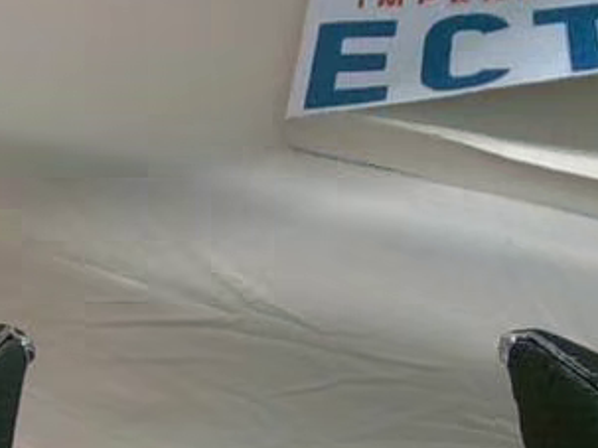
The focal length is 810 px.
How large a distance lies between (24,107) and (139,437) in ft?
0.478

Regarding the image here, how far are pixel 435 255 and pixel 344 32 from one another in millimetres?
73

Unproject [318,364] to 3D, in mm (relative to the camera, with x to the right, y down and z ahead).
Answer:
(7, 48, 272)

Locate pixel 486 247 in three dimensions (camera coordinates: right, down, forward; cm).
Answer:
(5.4, 0.7, 24.1)

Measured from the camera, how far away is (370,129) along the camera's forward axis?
23.2 centimetres

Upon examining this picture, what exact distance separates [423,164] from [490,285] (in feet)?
0.143

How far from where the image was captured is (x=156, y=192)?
0.237 m

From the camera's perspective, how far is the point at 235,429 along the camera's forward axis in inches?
11.93

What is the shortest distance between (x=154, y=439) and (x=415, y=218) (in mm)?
146

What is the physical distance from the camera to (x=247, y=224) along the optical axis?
24.1 centimetres

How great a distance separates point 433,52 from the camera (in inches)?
9.35

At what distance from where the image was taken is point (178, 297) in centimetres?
25.2

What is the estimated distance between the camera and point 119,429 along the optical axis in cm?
31.3

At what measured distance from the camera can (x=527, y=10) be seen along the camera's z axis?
239mm

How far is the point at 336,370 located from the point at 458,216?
72 mm

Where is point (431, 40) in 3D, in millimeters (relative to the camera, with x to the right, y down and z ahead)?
(38, -53, 240)

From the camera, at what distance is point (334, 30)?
0.252 meters
